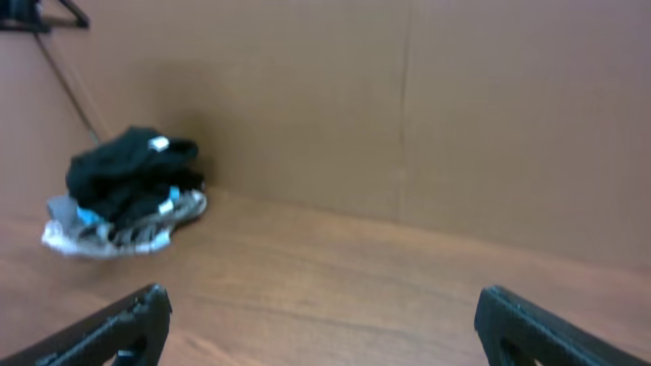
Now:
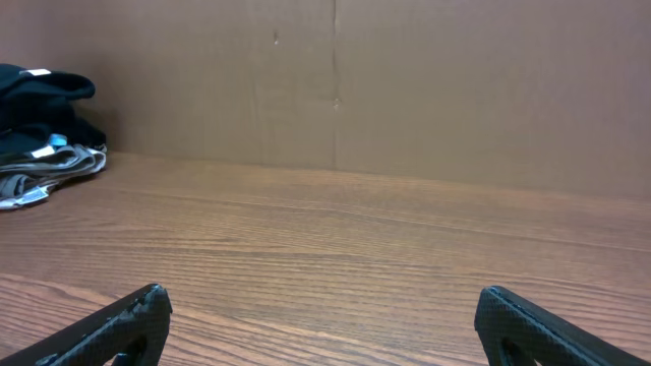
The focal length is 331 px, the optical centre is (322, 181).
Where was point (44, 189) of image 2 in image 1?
[166, 234]
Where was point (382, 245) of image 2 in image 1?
[435, 324]
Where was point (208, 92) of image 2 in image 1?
[289, 152]
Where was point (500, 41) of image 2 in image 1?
[570, 134]
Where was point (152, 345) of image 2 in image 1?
on the gripper
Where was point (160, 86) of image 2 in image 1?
[249, 144]
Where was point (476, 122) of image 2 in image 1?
[539, 201]
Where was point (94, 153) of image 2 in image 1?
[197, 198]
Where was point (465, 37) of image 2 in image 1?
[533, 128]
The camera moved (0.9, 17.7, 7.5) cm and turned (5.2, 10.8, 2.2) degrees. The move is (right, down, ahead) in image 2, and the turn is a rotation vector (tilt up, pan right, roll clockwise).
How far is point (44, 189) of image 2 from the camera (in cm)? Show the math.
Same point in image 1: (166, 234)
Lens distortion: small
With the camera's turn undone = (166, 234) rotated by (-5.2, -10.8, -2.2) degrees = (80, 282)
Parallax in y = 282 - 189 = 93 px
Pixels from centre = 282 - 181 = 101 px
Depth = (focal length * move down - pixels from centre * move ahead) / parallax = (331 * 17.7 - 101 * 7.5) / 93 = (5858.7 - 757.5) / 93 = 5101.2 / 93 = 54.9 cm
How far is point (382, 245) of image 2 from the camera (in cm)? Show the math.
Same point in image 1: (435, 324)
Lens distortion: small
With the camera's turn undone = (435, 324) rotated by (-5.2, -10.8, -2.2) degrees = (378, 350)
Parallax in y = 350 - 245 = 105 px
Pixels from centre = 350 - 181 = 169 px
Depth = (focal length * move down - pixels from centre * move ahead) / parallax = (331 * 17.7 - 169 * 7.5) / 105 = (5858.7 - 1267.5) / 105 = 4591.2 / 105 = 43.7 cm
